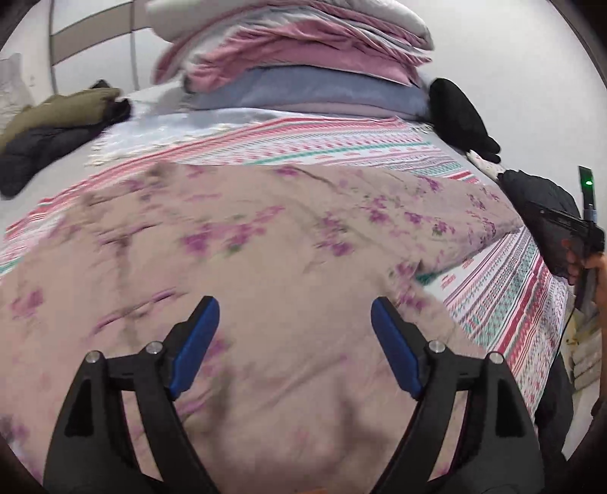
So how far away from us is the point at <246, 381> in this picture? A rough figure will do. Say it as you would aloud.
Six inches

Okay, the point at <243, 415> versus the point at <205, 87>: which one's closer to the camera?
The point at <243, 415>

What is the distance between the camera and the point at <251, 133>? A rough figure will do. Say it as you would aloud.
Seventeen inches

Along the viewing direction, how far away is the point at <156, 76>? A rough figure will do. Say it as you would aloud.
Fifteen inches

